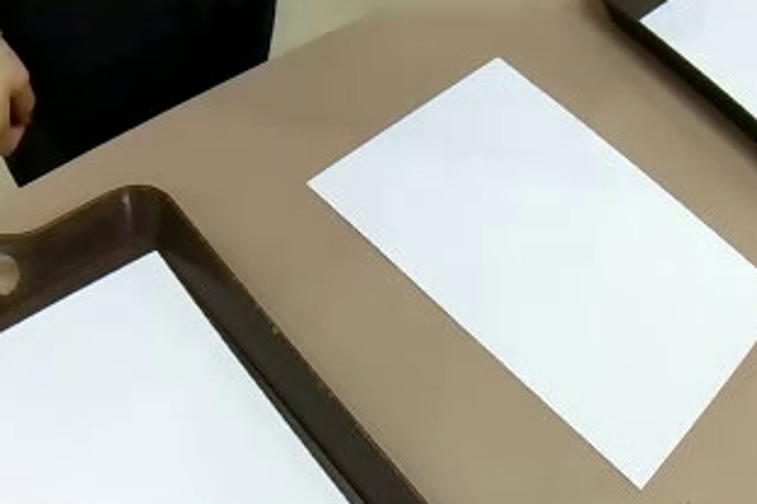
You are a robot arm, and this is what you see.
Judging from the image, the sheet at <526, 227> is about 11.6 inches long.
